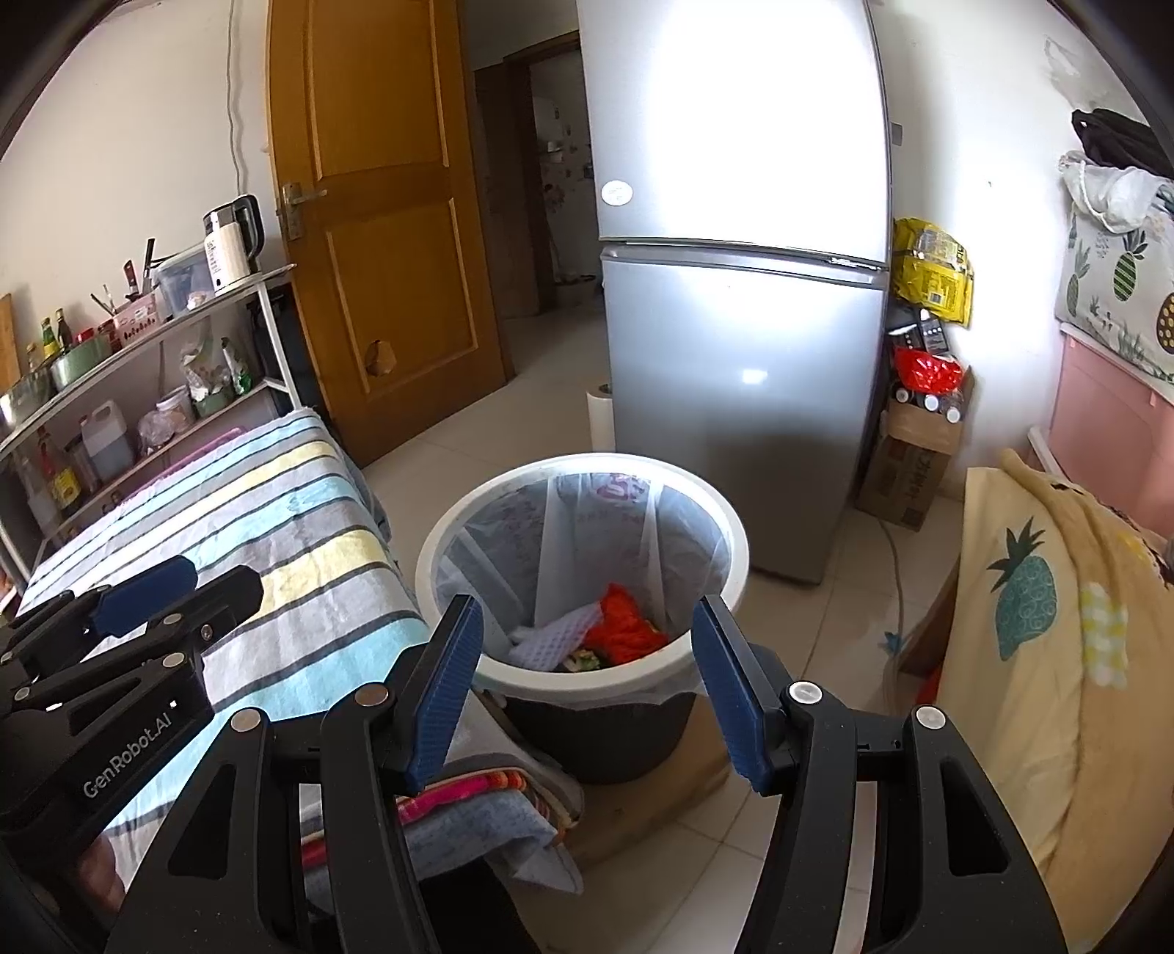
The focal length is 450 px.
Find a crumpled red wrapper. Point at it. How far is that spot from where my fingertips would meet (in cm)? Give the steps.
Where the fingertips would meet: at (588, 617), depth ≈ 12.9 cm
Crumpled red wrapper: at (624, 624), depth ≈ 37.6 cm
Forward = object depth - fingertip depth = 37.6 - 12.9 = 24.7 cm
Right of the fingertips ≈ 3.4 cm
Down from the fingertips ≈ 7.6 cm
Distance = √(forward² + right² + down²) = √(24.7² + 3.4² + 7.6²) = 26.1 cm
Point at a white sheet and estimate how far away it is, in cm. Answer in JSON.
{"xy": [555, 635], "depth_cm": 40.7}
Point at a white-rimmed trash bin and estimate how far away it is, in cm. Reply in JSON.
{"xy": [580, 467], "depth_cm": 42.1}
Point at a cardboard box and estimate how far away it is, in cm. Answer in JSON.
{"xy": [910, 463], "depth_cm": 84.3}
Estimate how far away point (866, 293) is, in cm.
48.6
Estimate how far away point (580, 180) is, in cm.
303.0
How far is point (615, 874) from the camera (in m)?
0.450
